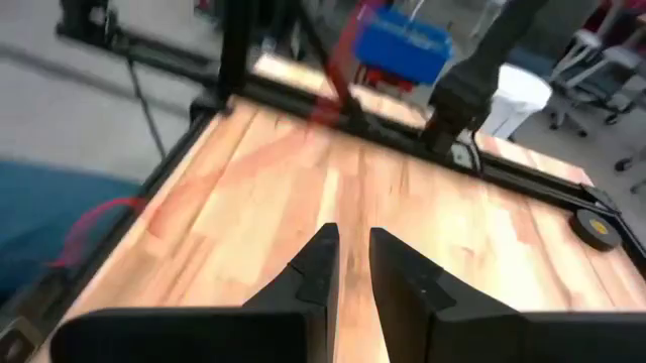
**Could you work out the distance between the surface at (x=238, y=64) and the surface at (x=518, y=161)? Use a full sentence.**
Measured point to point, the surface at (x=238, y=64) and the surface at (x=518, y=161) are 574 millimetres apart.

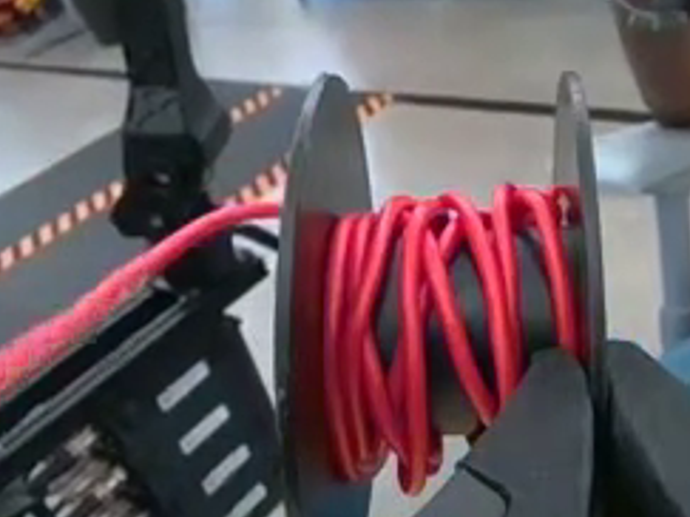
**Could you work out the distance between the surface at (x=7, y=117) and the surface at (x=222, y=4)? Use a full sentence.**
Measured point to point, the surface at (x=7, y=117) and the surface at (x=222, y=4) are 1241 millimetres apart.

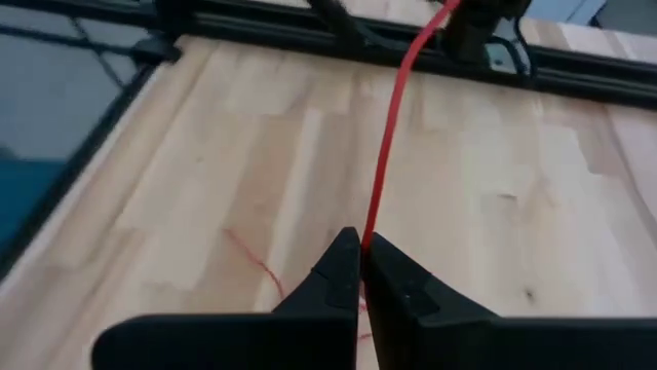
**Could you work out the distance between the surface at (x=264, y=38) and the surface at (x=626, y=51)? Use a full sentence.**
Measured point to point, the surface at (x=264, y=38) and the surface at (x=626, y=51) are 522 millimetres apart.

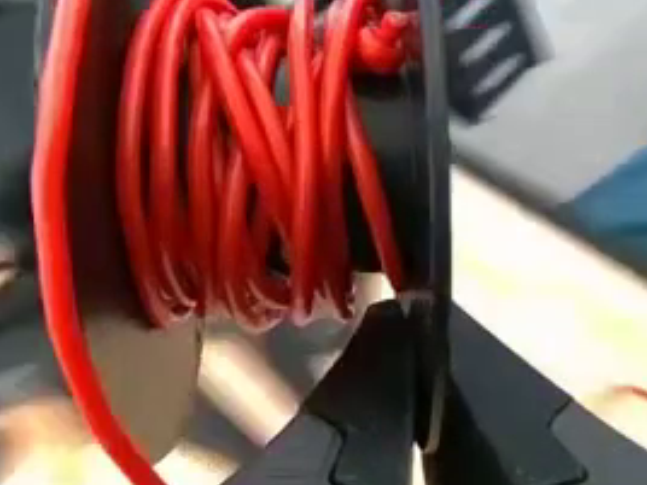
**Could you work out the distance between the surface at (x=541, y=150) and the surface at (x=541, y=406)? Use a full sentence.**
Measured point to point, the surface at (x=541, y=150) and the surface at (x=541, y=406) are 1453 millimetres apart.

